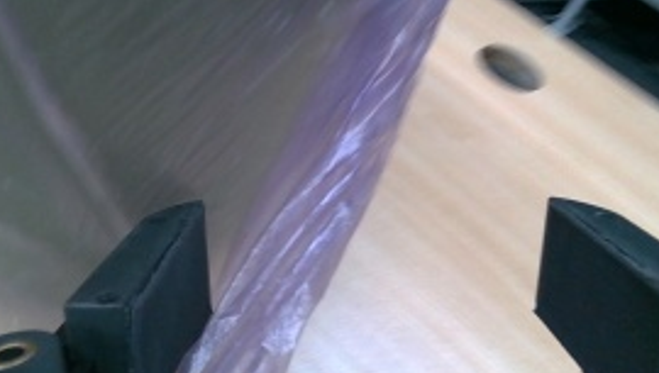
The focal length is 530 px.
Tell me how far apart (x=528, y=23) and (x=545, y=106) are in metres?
0.107

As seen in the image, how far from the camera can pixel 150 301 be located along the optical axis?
7.0 centimetres

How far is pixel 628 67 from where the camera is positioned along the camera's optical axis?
1851 millimetres

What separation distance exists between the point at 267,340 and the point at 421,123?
6.52 inches

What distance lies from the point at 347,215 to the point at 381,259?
25mm

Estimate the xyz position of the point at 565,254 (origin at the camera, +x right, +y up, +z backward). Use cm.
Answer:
(4.0, -1.2, -9.0)

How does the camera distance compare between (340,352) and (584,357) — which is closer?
(584,357)

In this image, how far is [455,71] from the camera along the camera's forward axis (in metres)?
0.355

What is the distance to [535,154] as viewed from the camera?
0.322 meters

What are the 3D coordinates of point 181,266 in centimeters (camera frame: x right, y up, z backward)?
(-2.4, -1.3, -8.4)

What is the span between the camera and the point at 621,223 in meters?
0.085

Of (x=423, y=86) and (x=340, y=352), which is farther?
(x=423, y=86)

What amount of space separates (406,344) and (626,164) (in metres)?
0.221

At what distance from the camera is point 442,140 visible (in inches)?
12.02

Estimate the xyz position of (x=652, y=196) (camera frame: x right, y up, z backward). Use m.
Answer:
(0.201, -0.006, -0.329)

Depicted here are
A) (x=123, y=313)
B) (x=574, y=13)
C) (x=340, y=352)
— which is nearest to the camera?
(x=123, y=313)

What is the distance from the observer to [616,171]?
0.335 metres

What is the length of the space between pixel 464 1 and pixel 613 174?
181 mm

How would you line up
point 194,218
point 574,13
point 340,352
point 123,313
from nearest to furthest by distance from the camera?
point 123,313, point 194,218, point 340,352, point 574,13

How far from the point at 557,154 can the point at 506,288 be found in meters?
0.119

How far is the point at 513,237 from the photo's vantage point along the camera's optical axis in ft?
0.891

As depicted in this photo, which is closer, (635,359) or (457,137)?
(635,359)

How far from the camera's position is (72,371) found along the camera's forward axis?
2.50 inches
